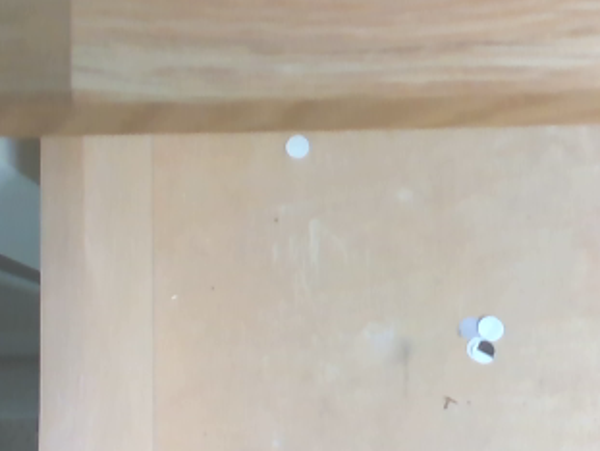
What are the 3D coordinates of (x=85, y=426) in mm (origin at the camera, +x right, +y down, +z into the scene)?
(-59, 55, 321)

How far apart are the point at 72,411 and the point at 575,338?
17.3 centimetres

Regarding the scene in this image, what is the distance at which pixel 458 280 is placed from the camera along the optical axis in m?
0.400

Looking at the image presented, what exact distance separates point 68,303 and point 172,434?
9.6 centimetres

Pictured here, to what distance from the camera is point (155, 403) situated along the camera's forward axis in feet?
1.325

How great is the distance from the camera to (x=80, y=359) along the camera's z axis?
32.2 cm

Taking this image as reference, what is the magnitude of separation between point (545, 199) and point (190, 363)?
135mm

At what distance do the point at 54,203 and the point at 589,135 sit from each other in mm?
185

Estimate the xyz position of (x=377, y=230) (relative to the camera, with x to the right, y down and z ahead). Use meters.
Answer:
(0.027, 0.002, 0.404)

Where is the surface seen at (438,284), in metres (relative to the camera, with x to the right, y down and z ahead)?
(0.048, 0.020, 0.400)

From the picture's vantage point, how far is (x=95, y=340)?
1.091 ft

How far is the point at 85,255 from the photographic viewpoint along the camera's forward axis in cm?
32.7

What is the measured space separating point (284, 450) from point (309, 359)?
0.032 metres

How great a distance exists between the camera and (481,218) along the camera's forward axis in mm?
402

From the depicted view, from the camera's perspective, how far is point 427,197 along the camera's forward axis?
40.4cm

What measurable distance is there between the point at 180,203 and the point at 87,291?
8.9cm

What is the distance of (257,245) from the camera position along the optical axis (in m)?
0.407

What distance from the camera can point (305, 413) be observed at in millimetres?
399
